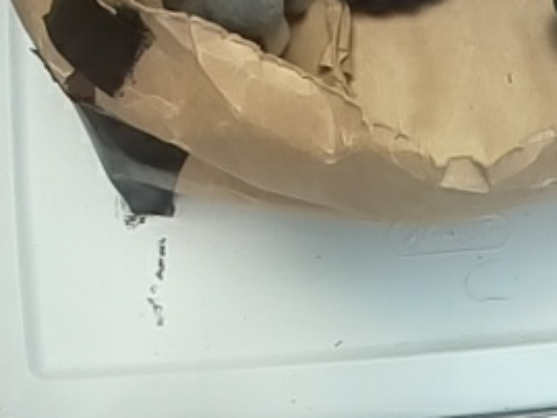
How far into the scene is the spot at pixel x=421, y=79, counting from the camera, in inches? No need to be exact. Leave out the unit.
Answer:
11
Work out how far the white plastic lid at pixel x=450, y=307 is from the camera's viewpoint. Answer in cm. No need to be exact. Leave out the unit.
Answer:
27
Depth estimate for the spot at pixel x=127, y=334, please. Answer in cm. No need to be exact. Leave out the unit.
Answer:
29
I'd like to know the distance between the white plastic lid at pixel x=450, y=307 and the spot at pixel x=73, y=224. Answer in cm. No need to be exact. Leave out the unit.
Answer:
16
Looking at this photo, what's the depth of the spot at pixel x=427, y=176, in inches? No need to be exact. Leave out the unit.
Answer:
6
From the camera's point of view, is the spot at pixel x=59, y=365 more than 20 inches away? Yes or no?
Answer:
no
